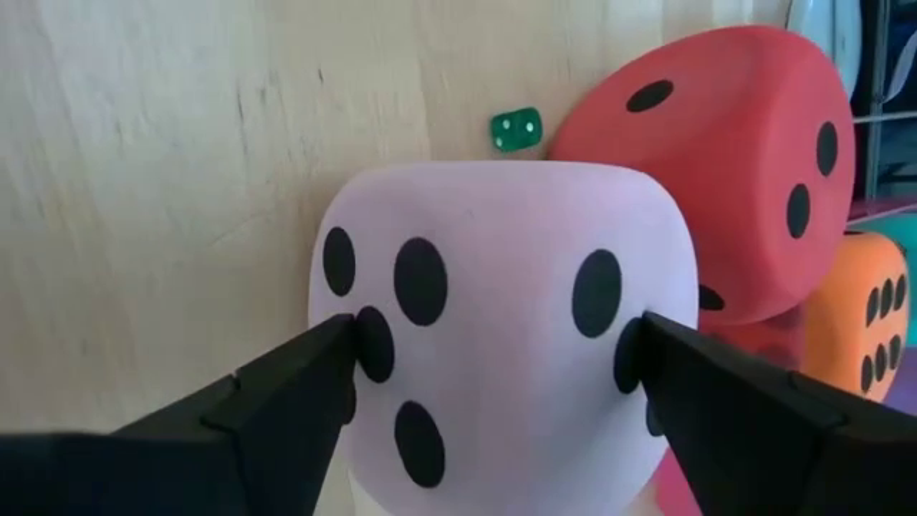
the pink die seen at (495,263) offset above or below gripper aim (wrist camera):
25 mm up
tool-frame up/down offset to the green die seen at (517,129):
39 mm up
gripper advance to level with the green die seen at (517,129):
77 mm
